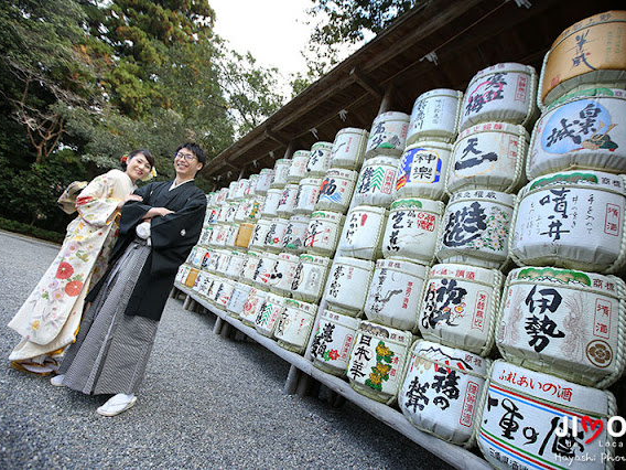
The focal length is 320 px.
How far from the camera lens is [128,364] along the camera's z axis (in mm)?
2381

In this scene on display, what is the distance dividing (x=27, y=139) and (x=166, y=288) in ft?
57.6

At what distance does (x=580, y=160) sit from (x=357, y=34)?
9.62 m

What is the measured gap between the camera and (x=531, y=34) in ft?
11.0

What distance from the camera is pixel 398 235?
9.79 feet

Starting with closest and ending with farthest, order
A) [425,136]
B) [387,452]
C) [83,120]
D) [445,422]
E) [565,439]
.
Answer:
[565,439]
[445,422]
[387,452]
[425,136]
[83,120]

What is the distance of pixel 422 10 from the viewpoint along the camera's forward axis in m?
3.31

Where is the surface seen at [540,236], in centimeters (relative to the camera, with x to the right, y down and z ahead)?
(148, 1, 202)

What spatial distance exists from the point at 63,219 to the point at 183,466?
18.3 meters

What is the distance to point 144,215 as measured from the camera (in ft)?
8.32

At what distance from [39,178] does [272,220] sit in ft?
44.6

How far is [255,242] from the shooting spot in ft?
18.7

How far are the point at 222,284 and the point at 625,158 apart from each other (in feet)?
18.9

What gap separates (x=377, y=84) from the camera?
4.39 metres

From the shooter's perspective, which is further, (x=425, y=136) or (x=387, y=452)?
(x=425, y=136)

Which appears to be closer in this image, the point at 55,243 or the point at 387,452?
the point at 387,452

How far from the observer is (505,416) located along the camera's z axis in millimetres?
1844

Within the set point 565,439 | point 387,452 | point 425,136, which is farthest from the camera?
point 425,136

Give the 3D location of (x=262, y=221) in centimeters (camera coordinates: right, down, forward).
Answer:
(-91, -25, 578)

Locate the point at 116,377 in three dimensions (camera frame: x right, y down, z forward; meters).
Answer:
(-1.43, 1.04, 2.32)

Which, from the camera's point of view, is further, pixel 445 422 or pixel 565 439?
pixel 445 422

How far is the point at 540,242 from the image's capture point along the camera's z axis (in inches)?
79.2

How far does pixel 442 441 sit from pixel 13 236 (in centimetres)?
1531
